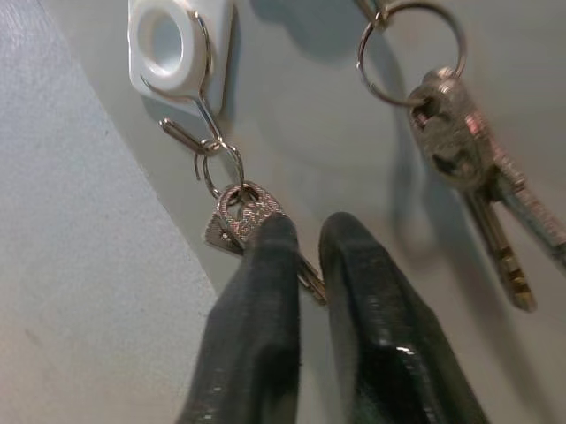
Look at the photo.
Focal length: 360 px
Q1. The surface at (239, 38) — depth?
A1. 11.5 centimetres

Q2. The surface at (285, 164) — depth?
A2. 12.1 centimetres

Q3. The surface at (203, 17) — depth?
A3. 11.1 centimetres

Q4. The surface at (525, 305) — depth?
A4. 9.3 centimetres

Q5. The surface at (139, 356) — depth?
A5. 23.6 centimetres

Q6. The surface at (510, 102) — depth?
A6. 8.2 centimetres

